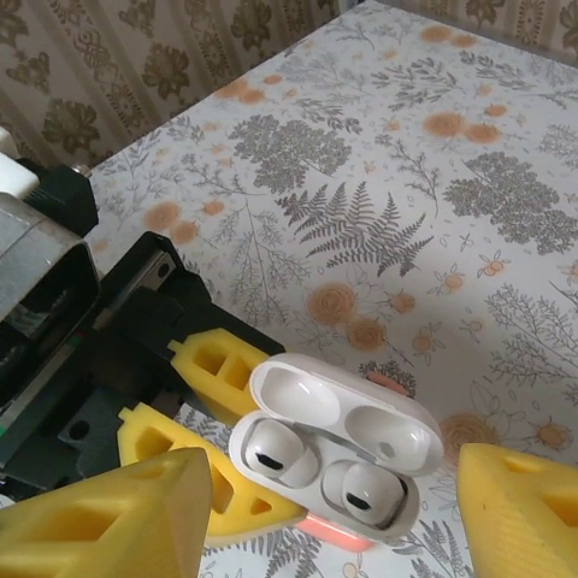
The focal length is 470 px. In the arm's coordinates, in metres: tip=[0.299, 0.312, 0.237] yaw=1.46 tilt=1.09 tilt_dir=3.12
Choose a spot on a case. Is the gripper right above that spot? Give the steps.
Case: pixel (342, 414)
Going straight down, the gripper lands at: (360, 514)
Gap right in the picture ≈ -0.003 m
Gap up in the picture ≈ 0.026 m
Picture right, in the arm's axes = (cos(yaw), sin(yaw)) = (cos(1.46), sin(1.46)) = (0.111, 0.994)
Picture up, in the arm's axes = (-sin(yaw), cos(yaw)) = (-0.994, 0.111)
Move = gap right * picture right + gap up * picture up = -0.003 * (0.111, 0.994) + 0.026 * (-0.994, 0.111) = (-0.026, 0.000) m
Goal = tip + move = (0.299, 0.312) + (-0.026, 0.000) = (0.273, 0.312) m
Distance to move = sqrt((-0.026)^2 + 0.000^2) = 0.026 m
Lined up (within 0.02 m)? 0.026 >= 0.02, so no
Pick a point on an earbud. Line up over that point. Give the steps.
Earbud: pixel (278, 454)
Going straight down, the gripper lands at: (360, 514)
Gap right in the picture ≈ -0.022 m
Gap up in the picture ≈ 0.016 m
Picture right, in the arm's axes = (cos(yaw), sin(yaw)) = (cos(1.46), sin(1.46)) = (0.111, 0.994)
Picture up, in the arm's axes = (-sin(yaw), cos(yaw)) = (-0.994, 0.111)
Move = gap right * picture right + gap up * picture up = -0.022 * (0.111, 0.994) + 0.016 * (-0.994, 0.111) = (-0.018, -0.020) m
Goal = tip + move = (0.299, 0.312) + (-0.018, -0.020) = (0.281, 0.292) m
Distance to move = sqrt((-0.018)^2 + (-0.020)^2) = 0.027 m
Already lined up (within 0.02 m)? 0.027 >= 0.02, so no
